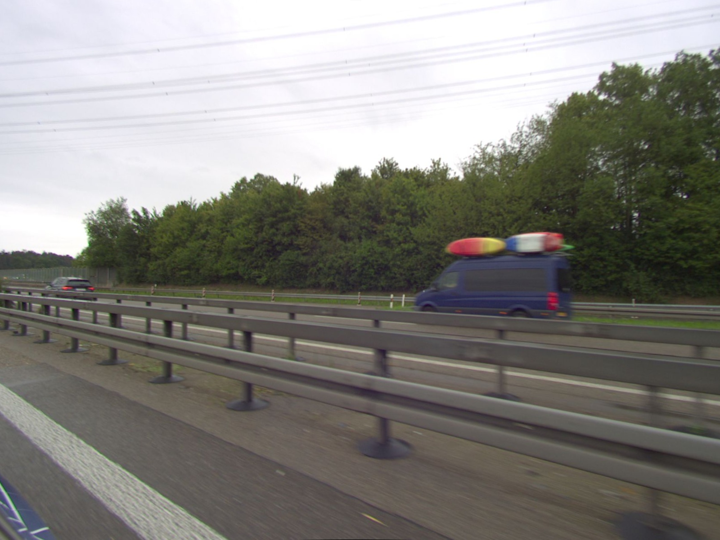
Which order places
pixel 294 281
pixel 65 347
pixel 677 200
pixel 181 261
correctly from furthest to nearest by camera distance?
pixel 181 261
pixel 294 281
pixel 677 200
pixel 65 347

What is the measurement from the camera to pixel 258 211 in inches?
2071

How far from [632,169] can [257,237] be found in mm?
36780

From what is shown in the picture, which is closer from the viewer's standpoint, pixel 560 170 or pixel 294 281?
pixel 560 170

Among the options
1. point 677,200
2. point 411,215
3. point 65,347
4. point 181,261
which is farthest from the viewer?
point 181,261

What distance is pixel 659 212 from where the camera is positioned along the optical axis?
97.8 feet

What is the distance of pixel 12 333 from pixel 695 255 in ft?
119

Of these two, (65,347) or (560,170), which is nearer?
(65,347)

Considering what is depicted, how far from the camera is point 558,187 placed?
32560 mm

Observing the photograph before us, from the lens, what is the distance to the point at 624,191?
33.4 meters

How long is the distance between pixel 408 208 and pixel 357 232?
551 centimetres

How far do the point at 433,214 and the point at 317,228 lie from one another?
56.0 feet

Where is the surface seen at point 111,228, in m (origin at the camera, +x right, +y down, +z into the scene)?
(-39.61, -6.40, 71.50)

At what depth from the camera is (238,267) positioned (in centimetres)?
5227

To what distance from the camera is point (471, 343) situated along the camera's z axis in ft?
37.9

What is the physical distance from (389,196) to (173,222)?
37586 mm

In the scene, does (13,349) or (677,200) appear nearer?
(13,349)

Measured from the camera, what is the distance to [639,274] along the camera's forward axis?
13.0 meters

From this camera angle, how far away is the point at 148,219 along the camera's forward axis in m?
65.9

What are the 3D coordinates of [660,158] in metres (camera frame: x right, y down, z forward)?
(20.41, -7.39, 30.54)

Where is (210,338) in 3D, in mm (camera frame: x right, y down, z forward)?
(-3851, 1699, 11527)

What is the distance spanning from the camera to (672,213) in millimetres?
29585

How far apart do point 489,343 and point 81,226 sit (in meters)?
78.3
